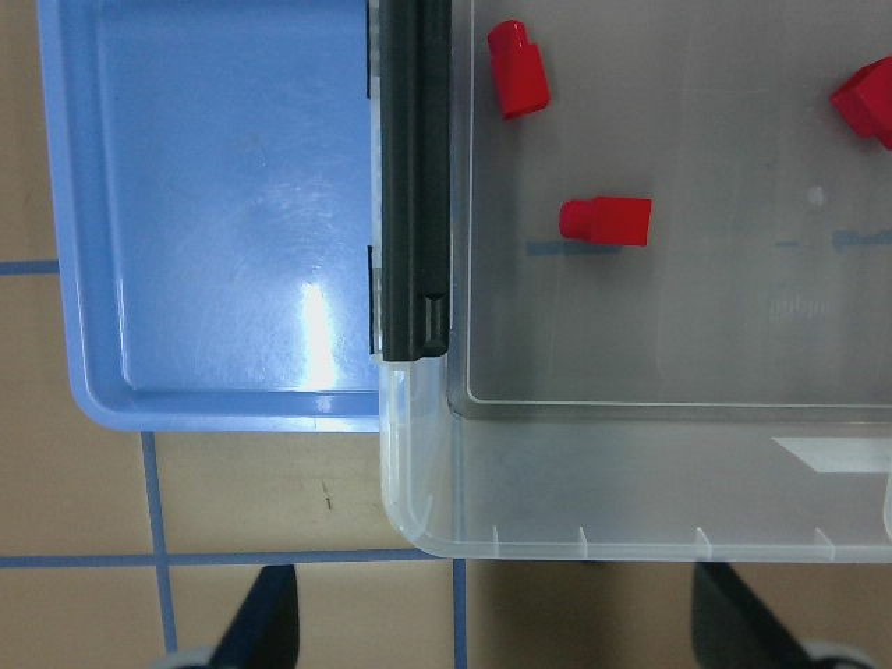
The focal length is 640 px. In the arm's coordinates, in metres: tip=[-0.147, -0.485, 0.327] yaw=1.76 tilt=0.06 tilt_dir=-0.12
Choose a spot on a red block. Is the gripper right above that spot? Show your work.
Red block: at (519, 73)
Going straight down, the gripper lands at: (474, 342)
Error right in the picture ~ 0.029 m
Error up in the picture ~ 0.184 m
Picture right, in the arm's axes = (cos(yaw), sin(yaw)) = (cos(1.76), sin(1.76)) = (-0.188, 0.982)
Picture up, in the arm's axes = (-sin(yaw), cos(yaw)) = (-0.982, -0.188)
Move = error right * picture right + error up * picture up = 0.029 * (-0.188, 0.982) + 0.184 * (-0.982, -0.188) = (-0.186, -0.006) m
Goal = tip + move = (-0.147, -0.485) + (-0.186, -0.006) = (-0.333, -0.491) m
Distance to move = sqrt((-0.186)**2 + (-0.006)**2) = 0.186 m
Lined up (within 0.02 m)? 0.186 >= 0.02, so no
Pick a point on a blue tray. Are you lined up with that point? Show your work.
Blue tray: at (209, 119)
Going straight down, the gripper lands at: (474, 342)
Error right in the picture ~ -0.188 m
Error up in the picture ~ 0.164 m
Picture right, in the arm's axes = (cos(yaw), sin(yaw)) = (cos(1.76), sin(1.76)) = (-0.188, 0.982)
Picture up, in the arm's axes = (-sin(yaw), cos(yaw)) = (-0.982, -0.188)
Move = error right * picture right + error up * picture up = -0.188 * (-0.188, 0.982) + 0.164 * (-0.982, -0.188) = (-0.126, -0.215) m
Goal = tip + move = (-0.147, -0.485) + (-0.126, -0.215) = (-0.273, -0.700) m
Distance to move = sqrt((-0.126)**2 + (-0.215)**2) = 0.249 m
Lined up (within 0.02 m)? 0.249 >= 0.02, so no
